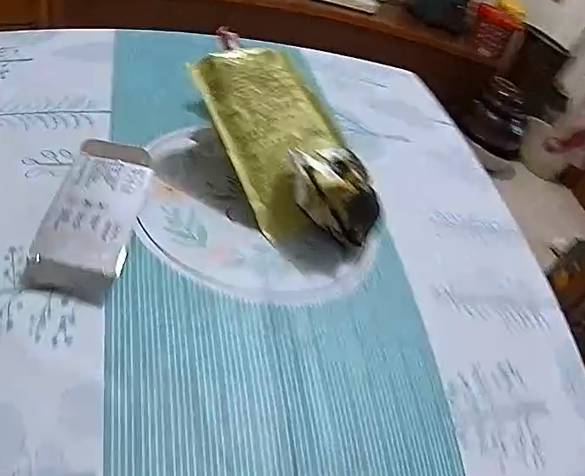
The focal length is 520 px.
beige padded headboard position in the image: No beige padded headboard in this image.
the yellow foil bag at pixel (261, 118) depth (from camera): 16.0 inches.
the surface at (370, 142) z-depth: 21.5 inches.
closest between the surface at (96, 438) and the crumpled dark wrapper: The surface at (96, 438).
